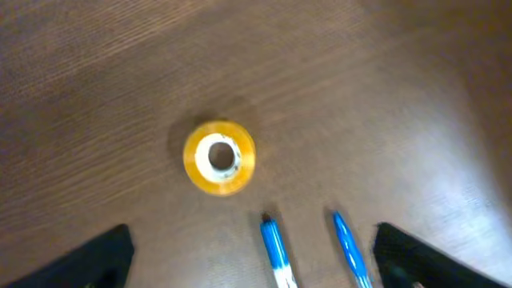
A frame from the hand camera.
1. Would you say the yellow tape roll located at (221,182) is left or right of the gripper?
Left.
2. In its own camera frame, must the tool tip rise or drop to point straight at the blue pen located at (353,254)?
Down.
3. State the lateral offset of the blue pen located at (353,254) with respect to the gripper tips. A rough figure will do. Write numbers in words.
Right: eight centimetres.
